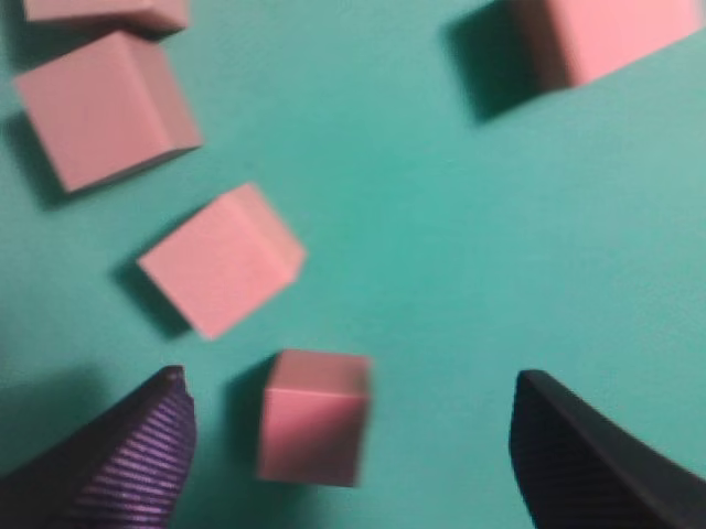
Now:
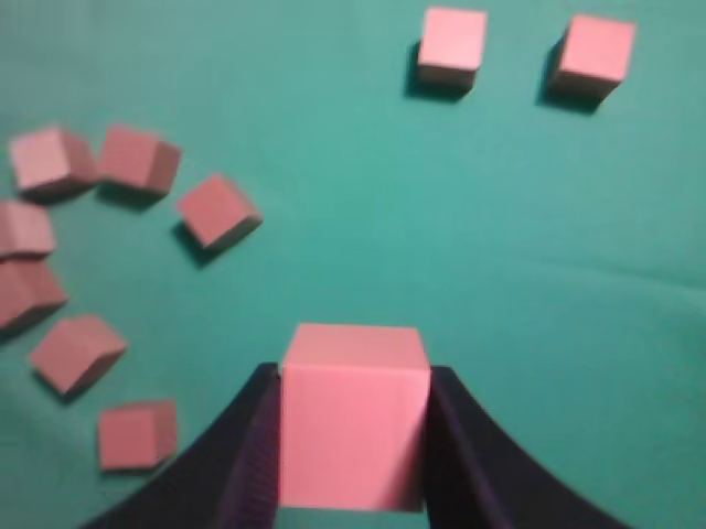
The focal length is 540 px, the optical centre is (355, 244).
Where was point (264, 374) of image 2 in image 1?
on the gripper
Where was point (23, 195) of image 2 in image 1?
out of view
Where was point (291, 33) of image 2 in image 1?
out of view
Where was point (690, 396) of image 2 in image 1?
out of view
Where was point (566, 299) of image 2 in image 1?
out of view
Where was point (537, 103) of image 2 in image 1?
out of view
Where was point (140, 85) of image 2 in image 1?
out of view
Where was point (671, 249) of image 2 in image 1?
out of view
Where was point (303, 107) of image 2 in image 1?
out of view
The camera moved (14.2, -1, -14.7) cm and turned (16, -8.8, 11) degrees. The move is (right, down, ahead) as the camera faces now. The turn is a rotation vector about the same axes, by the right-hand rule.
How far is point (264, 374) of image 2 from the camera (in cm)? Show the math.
In image 1: it moves with the camera, so can't triangulate
Depth ≈ 11.0 cm
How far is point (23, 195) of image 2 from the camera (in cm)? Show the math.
In image 1: out of view, so can't triangulate
Depth ≈ 33.2 cm
